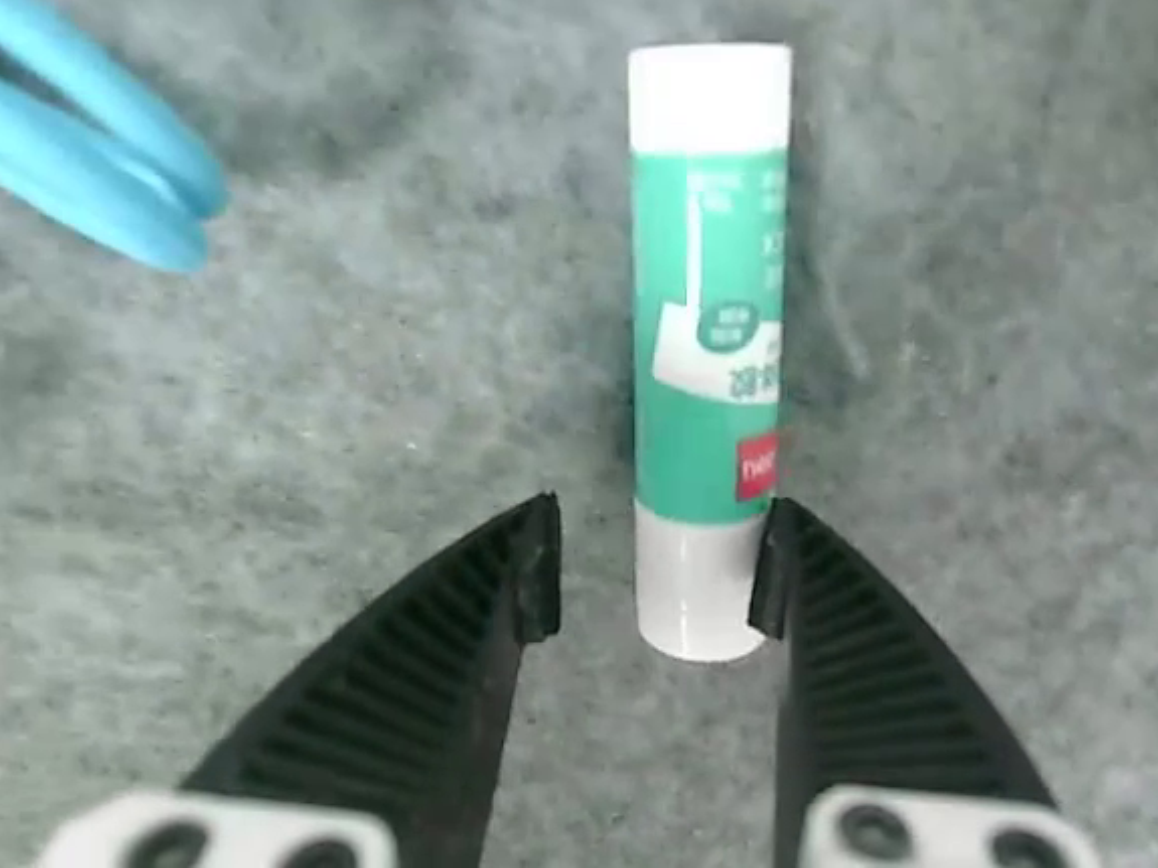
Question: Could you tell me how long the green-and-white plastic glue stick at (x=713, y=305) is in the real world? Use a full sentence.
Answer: Measured along its longest side, the green-and-white plastic glue stick at (x=713, y=305) is about 3.5in.

